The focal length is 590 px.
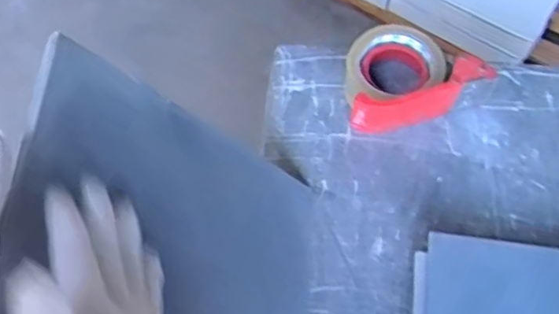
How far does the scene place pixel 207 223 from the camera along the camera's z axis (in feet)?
1.638

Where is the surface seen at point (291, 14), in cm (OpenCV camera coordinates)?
(3.1, -36.4, 150.9)

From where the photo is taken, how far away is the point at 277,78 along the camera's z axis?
2.216 ft

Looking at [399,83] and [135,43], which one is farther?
[135,43]

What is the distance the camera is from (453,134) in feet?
2.098

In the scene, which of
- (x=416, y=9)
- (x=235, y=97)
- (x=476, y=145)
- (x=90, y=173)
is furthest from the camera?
(x=235, y=97)

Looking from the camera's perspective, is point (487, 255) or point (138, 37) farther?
point (138, 37)

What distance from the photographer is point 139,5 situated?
1.529m

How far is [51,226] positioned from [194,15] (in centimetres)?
127.3

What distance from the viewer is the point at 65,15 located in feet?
4.987

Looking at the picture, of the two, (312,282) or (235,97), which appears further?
(235,97)

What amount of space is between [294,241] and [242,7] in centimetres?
105.8

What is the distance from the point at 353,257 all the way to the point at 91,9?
1.191 meters

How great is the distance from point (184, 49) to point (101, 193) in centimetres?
121.0

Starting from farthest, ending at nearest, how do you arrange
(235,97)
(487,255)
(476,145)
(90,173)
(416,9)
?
1. (235,97)
2. (416,9)
3. (476,145)
4. (487,255)
5. (90,173)

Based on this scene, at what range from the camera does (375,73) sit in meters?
0.678

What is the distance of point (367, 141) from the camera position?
63.5 centimetres

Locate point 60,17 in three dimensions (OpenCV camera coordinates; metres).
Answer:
(-0.562, -0.357, 1.519)

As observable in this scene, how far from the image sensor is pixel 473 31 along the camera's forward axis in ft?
4.238

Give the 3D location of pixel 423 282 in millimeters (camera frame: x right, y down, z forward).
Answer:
(133, 117, 548)

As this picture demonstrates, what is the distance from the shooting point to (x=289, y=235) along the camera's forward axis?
0.579 meters

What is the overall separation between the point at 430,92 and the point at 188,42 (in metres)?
1.038

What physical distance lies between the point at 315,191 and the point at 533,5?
912mm
